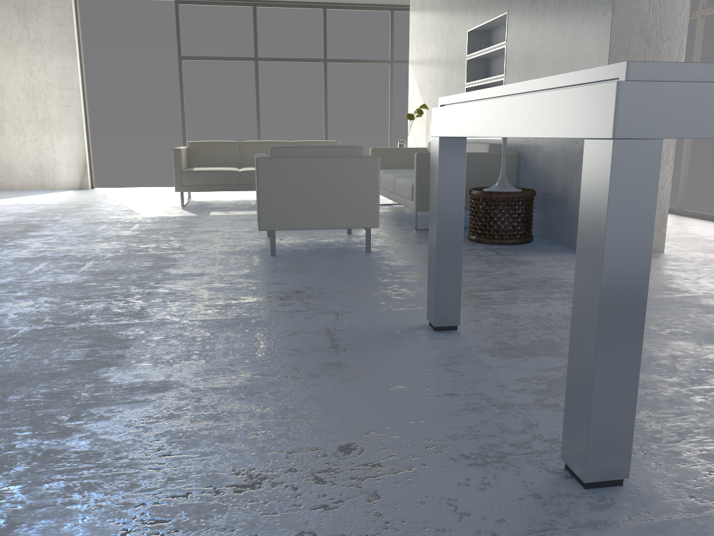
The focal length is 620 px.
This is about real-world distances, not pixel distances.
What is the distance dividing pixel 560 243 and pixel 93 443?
341cm

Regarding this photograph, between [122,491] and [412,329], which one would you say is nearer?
[122,491]

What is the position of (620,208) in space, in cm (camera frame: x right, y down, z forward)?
(50, -11, 116)

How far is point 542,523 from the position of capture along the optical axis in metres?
1.18

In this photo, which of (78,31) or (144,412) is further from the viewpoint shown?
(78,31)

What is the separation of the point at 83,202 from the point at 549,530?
6.71 m

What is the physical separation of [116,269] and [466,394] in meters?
2.36

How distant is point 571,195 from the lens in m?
4.02

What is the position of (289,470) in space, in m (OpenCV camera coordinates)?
(-0.15, 0.45, 1.37)

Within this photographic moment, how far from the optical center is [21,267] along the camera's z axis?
11.3ft

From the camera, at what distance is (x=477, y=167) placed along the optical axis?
4700 mm

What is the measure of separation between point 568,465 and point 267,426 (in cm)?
72

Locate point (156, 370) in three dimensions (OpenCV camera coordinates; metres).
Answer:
(-0.63, 0.32, 1.95)

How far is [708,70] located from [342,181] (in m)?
2.71

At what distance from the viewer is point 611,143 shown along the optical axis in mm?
1140

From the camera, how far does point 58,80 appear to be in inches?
317

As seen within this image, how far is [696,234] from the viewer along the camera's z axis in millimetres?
4557

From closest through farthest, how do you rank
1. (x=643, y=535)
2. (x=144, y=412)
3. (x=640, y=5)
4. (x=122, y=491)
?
1. (x=643, y=535)
2. (x=122, y=491)
3. (x=144, y=412)
4. (x=640, y=5)

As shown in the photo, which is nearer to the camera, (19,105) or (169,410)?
(169,410)

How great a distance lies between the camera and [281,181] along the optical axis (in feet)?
12.1

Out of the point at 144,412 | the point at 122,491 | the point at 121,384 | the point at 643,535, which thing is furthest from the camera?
the point at 121,384

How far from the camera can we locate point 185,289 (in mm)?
2955

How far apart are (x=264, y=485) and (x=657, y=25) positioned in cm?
349
